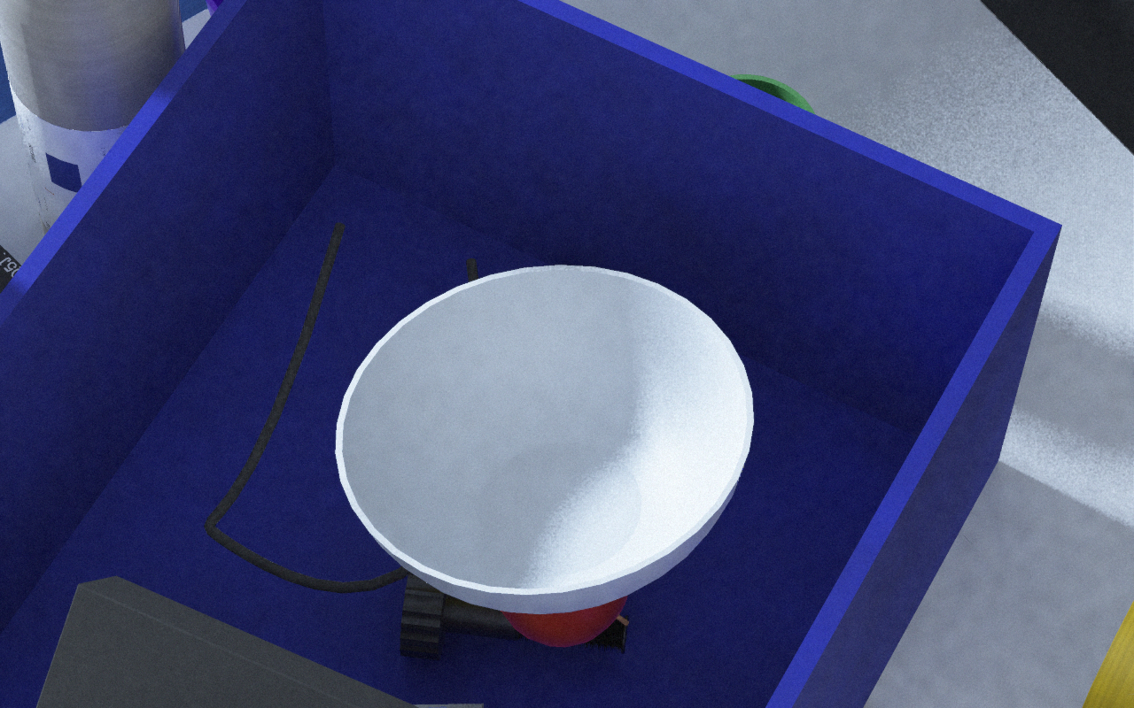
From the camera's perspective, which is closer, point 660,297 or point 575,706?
point 660,297

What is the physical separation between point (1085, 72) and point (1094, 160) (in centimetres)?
13.5

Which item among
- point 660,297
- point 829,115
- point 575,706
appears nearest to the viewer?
point 660,297

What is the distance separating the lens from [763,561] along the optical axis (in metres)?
1.611

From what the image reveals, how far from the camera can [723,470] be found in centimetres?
142.6

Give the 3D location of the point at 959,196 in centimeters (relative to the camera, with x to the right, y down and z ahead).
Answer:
(18.0, -7.2, 146.5)

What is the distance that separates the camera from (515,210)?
1.674m

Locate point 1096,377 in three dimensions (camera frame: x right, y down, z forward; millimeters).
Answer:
(277, 12, 1674)

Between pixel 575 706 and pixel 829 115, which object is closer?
pixel 575 706

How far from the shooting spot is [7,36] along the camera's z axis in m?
1.517

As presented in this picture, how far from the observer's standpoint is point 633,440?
4.853 ft

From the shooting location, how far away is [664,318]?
146.3cm

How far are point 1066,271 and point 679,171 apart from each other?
10.18 inches

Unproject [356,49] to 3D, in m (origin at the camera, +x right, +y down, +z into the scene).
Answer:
(-0.107, -0.155, 1.627)

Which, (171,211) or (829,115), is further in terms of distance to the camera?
(829,115)

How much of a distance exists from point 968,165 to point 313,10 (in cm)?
37.9

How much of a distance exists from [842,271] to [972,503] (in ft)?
0.486

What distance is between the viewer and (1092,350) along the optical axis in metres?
1.682

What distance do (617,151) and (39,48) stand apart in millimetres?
286

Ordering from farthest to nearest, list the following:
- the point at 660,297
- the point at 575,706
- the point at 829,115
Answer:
1. the point at 829,115
2. the point at 575,706
3. the point at 660,297

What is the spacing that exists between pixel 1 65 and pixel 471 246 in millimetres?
582

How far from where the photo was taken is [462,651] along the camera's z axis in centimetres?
158.2

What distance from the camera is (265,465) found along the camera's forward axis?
5.363ft
